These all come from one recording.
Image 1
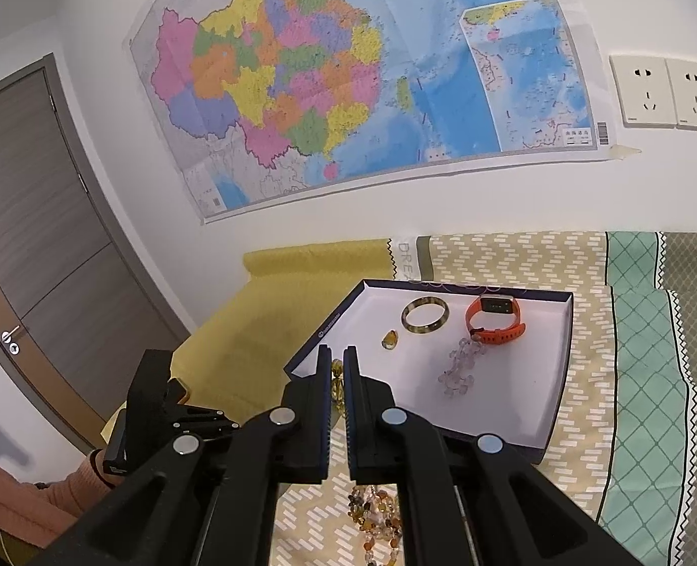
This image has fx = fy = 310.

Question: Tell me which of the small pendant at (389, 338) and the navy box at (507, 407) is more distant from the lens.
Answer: the small pendant

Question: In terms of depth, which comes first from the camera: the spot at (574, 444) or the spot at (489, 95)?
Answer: the spot at (574, 444)

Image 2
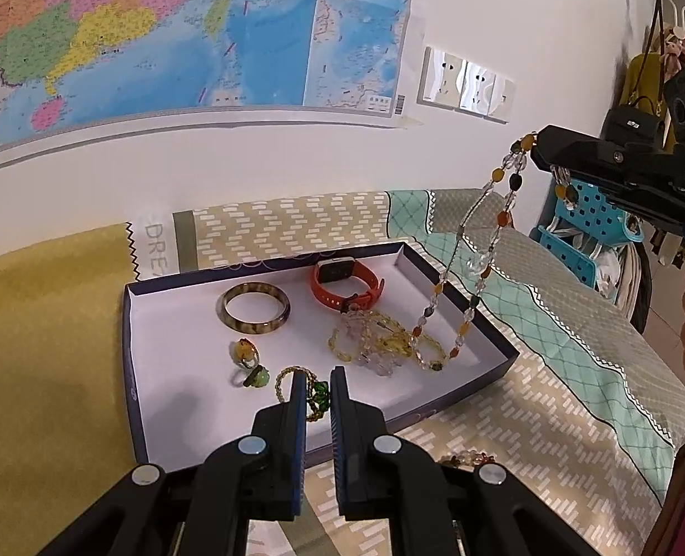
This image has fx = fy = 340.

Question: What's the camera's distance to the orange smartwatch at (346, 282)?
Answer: ~35.2 centimeters

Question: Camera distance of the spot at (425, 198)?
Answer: ~52.0 centimeters

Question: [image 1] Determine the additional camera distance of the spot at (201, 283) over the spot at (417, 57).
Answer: ~81.9 centimeters

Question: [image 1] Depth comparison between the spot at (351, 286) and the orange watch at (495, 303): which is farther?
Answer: the spot at (351, 286)

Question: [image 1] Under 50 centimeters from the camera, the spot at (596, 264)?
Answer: yep

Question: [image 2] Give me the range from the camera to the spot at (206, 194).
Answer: ~35.2 centimeters

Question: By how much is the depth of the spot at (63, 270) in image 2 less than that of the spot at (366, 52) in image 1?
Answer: 7.2 centimeters

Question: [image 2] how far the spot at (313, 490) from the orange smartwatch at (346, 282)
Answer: ~21.4 centimeters

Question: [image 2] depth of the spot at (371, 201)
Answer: ~46.3 centimeters

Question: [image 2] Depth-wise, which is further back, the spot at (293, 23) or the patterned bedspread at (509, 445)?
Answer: the spot at (293, 23)

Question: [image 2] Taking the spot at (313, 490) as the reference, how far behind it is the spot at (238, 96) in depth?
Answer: ~13.1 centimeters

